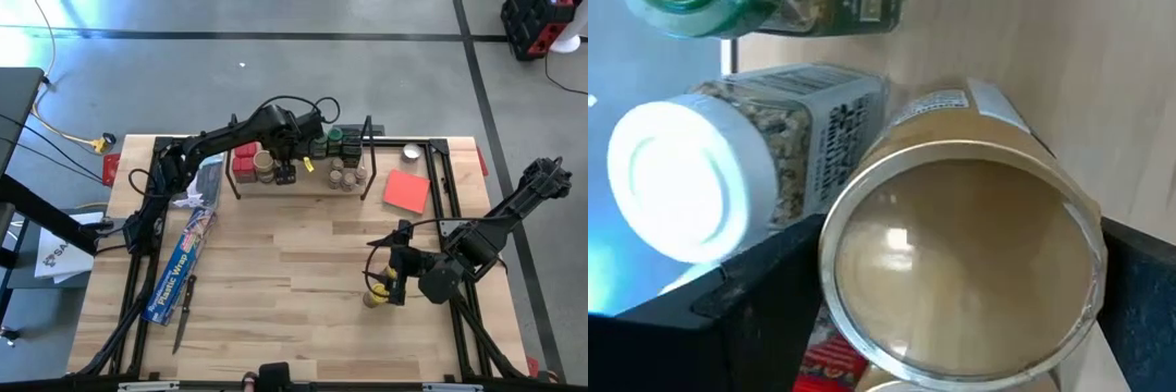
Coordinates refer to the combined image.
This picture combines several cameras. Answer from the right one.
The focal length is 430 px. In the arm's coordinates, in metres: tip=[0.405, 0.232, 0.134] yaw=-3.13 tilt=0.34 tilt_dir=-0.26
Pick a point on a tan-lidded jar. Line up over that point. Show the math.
Tan-lidded jar: at (958, 252)
Going straight down, the gripper lands at: (954, 231)
Error right in the image ≈ 0.006 m
Error up in the image ≈ 0.005 m, after correcting for the viewing angle (in raw pixels, the point is below the landing spot)
Image right, in the arm's axes = (cos(yaw), sin(yaw)) = (cos(-3.13), sin(-3.13)) = (-1.000, -0.012)
Image up, in the arm's axes = (-sin(yaw), cos(yaw)) = (0.012, -1.000)
Move = error right × image right + error up × image up = 0.006 × (-1.000, -0.012) + 0.005 × (0.012, -1.000) = (-0.006, -0.005) m
New position = tip + move = (0.405, 0.232) + (-0.006, -0.005) = (0.399, 0.227) m
Distance to move = √((-0.006)² + (-0.005)²) = 0.008 m
Lined up before the move (within 0.02 m)? 0.008 < 0.02, so yes
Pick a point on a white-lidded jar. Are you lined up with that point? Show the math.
White-lidded jar: at (680, 185)
Going straight down, the gripper lands at: (954, 231)
Error right in the image ≈ -0.060 m
Error up in the image ≈ 0.014 m
Image right, in the arm's axes = (cos(yaw), sin(yaw)) = (cos(-3.13), sin(-3.13)) = (-1.000, -0.012)
Image up, in the arm's axes = (-sin(yaw), cos(yaw)) = (0.012, -1.000)
Move = error right × image right + error up × image up = -0.060 × (-1.000, -0.012) + 0.014 × (0.012, -1.000) = (0.060, -0.013) m
New position = tip + move = (0.405, 0.232) + (0.060, -0.013) = (0.465, 0.219) m
Distance to move = √(0.060² + (-0.013)²) = 0.061 m
Lined up (within 0.02 m)? 0.061 ≥ 0.02, so no
